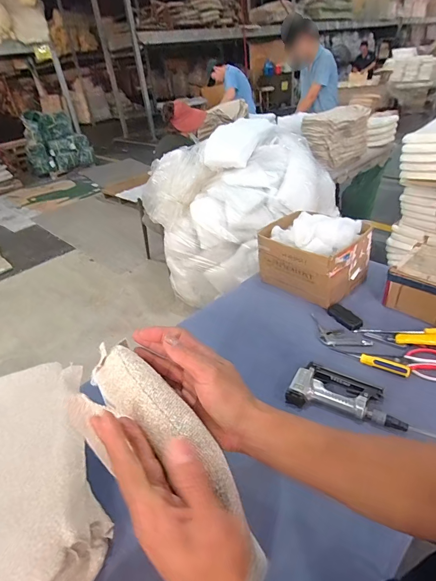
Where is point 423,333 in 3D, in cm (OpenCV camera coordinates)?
(56.1, 11.8, 89.9)

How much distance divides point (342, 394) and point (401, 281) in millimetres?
397

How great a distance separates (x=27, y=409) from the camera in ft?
2.15

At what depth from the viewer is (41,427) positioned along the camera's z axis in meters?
0.62

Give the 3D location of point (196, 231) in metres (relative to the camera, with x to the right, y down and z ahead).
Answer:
(-0.122, -0.331, 1.851)

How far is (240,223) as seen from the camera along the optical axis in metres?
1.73

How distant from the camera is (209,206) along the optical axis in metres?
1.77

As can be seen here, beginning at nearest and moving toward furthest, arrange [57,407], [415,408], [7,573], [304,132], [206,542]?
[206,542]
[7,573]
[57,407]
[415,408]
[304,132]

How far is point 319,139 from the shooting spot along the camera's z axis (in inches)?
84.73

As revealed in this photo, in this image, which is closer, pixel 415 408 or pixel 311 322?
pixel 415 408

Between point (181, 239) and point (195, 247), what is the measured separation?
9.5cm

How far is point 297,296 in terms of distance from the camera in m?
1.10

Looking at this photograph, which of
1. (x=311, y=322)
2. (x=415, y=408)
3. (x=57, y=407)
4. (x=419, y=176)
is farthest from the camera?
(x=419, y=176)

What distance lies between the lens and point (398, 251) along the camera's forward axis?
202.9 centimetres

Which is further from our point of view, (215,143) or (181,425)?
(215,143)

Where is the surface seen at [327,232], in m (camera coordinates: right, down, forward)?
(0.339, -0.182, 1.025)

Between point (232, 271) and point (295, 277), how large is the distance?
2.700ft

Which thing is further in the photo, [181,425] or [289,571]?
[289,571]

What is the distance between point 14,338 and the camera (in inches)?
99.04

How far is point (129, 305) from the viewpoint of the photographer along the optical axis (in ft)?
8.53

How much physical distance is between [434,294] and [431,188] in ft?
3.53

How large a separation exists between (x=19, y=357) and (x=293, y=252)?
6.087ft

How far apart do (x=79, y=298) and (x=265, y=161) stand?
1847 millimetres
